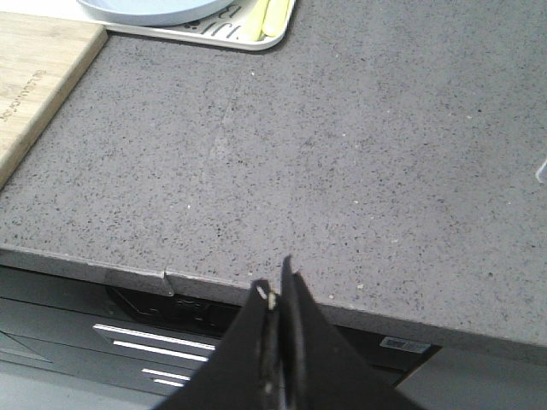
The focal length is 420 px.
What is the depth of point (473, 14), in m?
0.486
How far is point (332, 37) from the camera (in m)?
0.461
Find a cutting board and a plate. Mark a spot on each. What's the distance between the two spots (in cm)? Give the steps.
Cutting board: pixel (46, 51), depth ≈ 43.1 cm
Plate: pixel (152, 13), depth ≈ 43.4 cm
Offset in the image plane ≈ 11.4 cm
Depth offset = 43.4 − 43.1 = 0.3 cm
Straight-line distance = √(offset in the image plane² + depth offset²) = √(11.4² + 0.3²) = 11.4 cm
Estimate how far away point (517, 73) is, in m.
0.427
